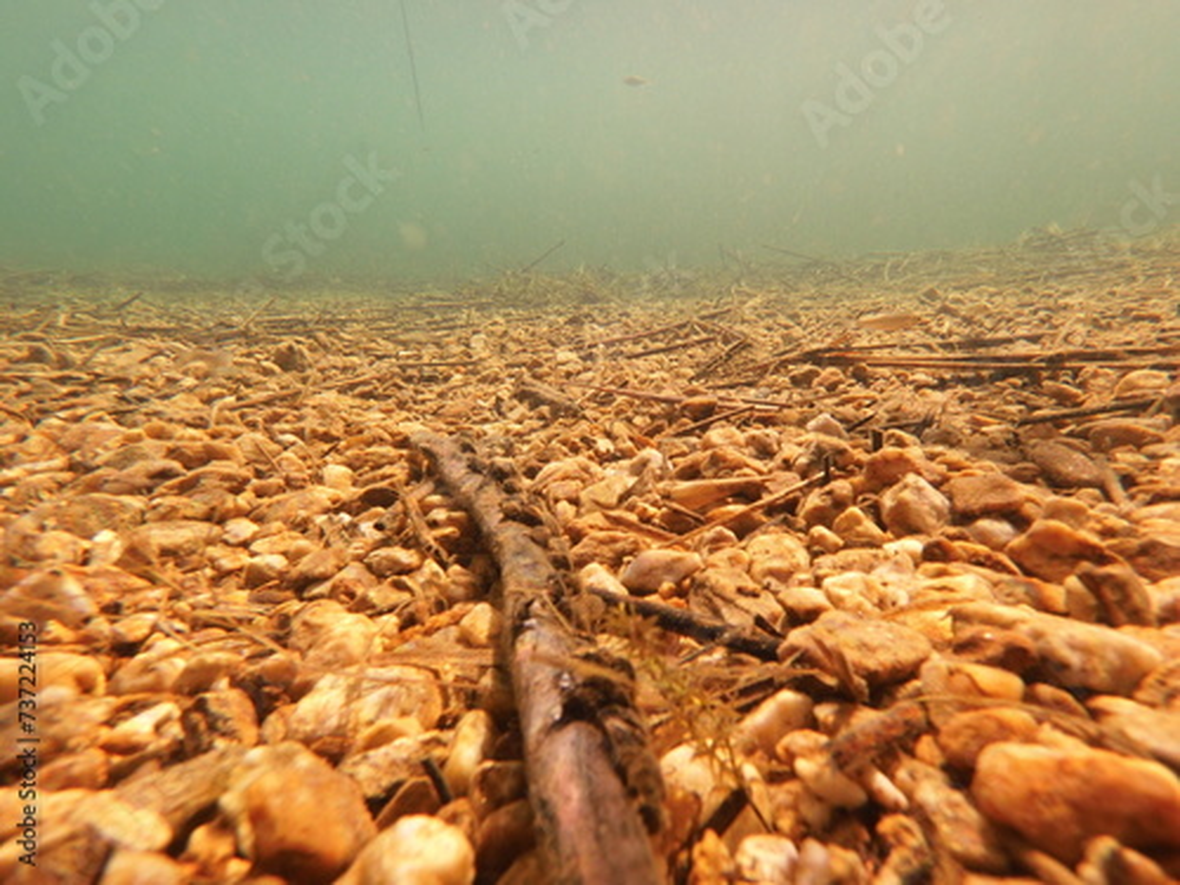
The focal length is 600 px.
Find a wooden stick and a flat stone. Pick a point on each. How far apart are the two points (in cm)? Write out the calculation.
Wooden stick: at (697, 626), depth: about 26.2 cm
Flat stone: at (862, 647), depth: about 21.8 cm
Offset in the image plane: about 5.2 cm
Depth offset = 26.2 - 21.8 = 4.4 cm
Straight-line distance = sqrt(offset in the image plane^2 + depth offset^2) = sqrt(5.2^2 + 4.4^2) = 6.8 cm
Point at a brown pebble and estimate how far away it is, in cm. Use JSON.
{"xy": [1056, 551], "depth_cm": 26.9}
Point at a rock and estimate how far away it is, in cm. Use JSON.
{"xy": [1077, 650], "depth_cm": 20.0}
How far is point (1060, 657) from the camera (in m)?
0.200
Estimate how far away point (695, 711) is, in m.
0.212
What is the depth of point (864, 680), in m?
0.210
